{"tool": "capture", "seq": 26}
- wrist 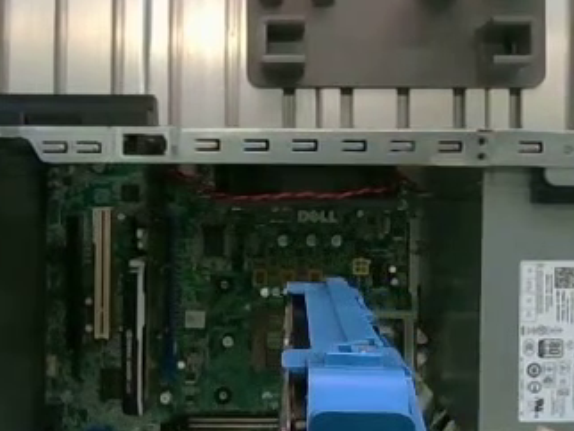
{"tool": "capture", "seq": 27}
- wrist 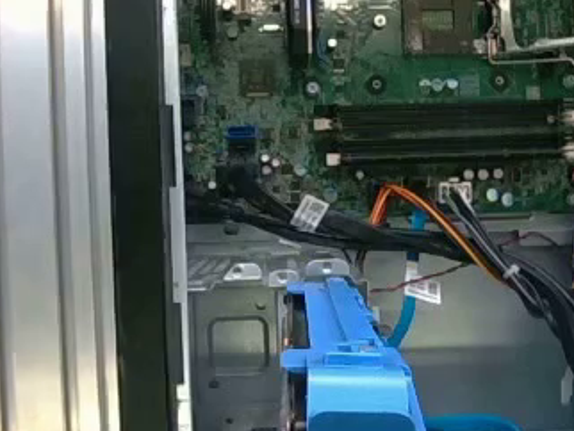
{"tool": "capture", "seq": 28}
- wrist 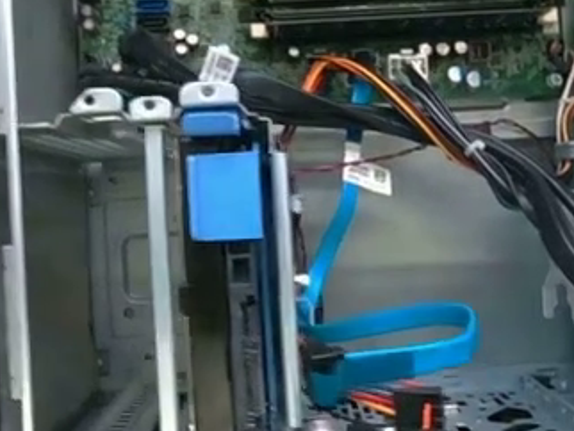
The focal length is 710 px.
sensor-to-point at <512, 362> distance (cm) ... 38
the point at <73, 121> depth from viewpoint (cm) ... 23
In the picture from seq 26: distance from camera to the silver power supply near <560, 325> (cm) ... 34
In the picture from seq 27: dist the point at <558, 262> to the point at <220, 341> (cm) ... 22
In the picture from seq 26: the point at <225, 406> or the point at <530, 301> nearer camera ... point at <530, 301>
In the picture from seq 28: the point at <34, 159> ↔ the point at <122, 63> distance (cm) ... 8
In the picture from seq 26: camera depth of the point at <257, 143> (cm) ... 32
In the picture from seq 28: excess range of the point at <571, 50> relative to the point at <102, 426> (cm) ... 7
